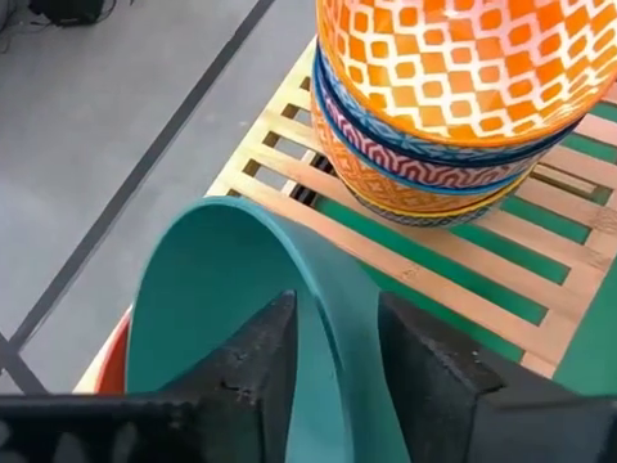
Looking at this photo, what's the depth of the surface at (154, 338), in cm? 19.4 cm
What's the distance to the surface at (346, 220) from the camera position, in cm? 29.2 cm
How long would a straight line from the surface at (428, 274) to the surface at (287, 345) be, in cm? 19.2 cm
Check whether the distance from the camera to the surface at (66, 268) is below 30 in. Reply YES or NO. NO
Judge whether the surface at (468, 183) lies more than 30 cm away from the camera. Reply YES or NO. NO
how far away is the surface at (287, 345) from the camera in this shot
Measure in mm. 81 mm
